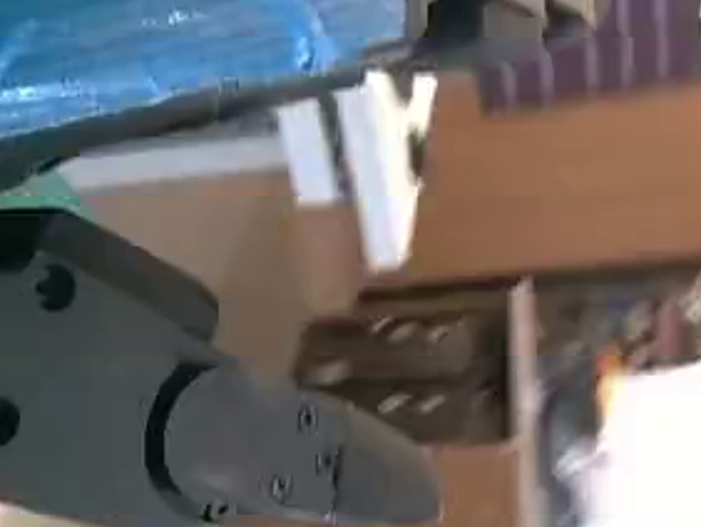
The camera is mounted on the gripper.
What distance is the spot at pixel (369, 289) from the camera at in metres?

around 3.69 m

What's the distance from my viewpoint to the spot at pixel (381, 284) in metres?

around 3.65 m

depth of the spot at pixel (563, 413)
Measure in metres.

around 2.88 m

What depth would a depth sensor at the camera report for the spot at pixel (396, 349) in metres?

around 3.07 m

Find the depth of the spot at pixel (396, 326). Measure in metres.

around 3.18 m

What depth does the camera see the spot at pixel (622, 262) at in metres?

around 3.50 m

